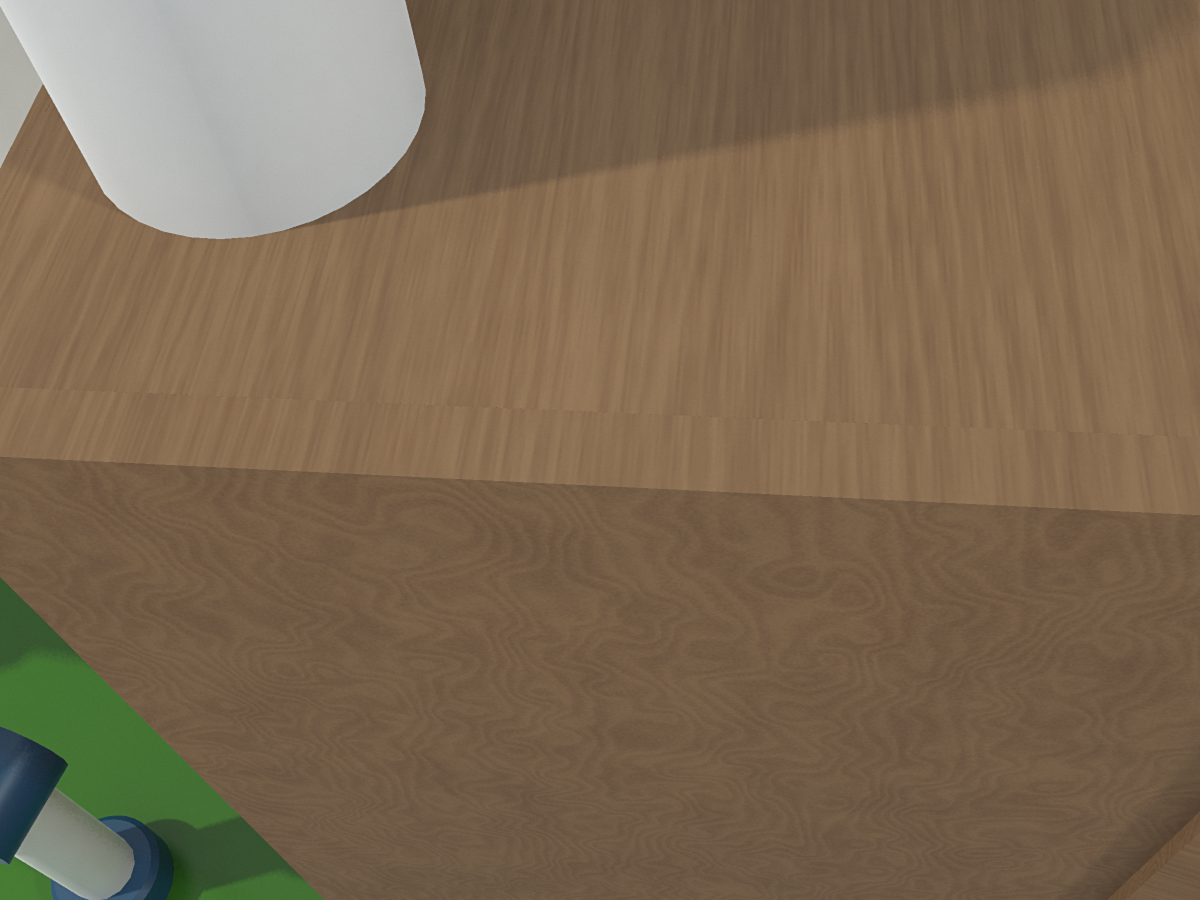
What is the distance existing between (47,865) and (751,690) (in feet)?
1.99

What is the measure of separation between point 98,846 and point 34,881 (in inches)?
4.78

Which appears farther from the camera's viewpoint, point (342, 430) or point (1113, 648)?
point (1113, 648)

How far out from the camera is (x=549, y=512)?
22.7 cm

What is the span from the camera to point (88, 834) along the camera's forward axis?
2.469ft

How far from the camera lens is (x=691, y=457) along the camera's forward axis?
21.9 centimetres

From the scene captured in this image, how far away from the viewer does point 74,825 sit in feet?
2.42

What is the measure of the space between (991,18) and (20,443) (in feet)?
0.72

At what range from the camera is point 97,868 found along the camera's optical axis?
0.77 metres

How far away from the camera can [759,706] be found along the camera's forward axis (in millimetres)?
292

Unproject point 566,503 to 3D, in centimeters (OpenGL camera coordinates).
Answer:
(-0.6, -1.0, -22.3)

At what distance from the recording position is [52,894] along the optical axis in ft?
2.65

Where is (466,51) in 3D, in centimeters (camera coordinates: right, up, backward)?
(-3.0, 9.0, -28.4)

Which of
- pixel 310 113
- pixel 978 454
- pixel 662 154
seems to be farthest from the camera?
pixel 662 154

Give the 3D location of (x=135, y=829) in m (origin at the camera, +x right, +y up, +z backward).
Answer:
(-0.305, -0.249, -0.825)

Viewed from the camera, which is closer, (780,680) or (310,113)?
(310,113)

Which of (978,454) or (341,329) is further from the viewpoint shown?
(341,329)

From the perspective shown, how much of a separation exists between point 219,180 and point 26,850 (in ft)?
1.97

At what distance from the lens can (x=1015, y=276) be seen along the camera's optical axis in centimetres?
23.7

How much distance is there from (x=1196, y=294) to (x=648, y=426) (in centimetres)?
10.4

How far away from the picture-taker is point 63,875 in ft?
2.47

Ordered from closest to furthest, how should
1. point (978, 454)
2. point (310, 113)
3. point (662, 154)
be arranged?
point (978, 454)
point (310, 113)
point (662, 154)

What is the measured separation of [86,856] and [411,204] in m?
0.64
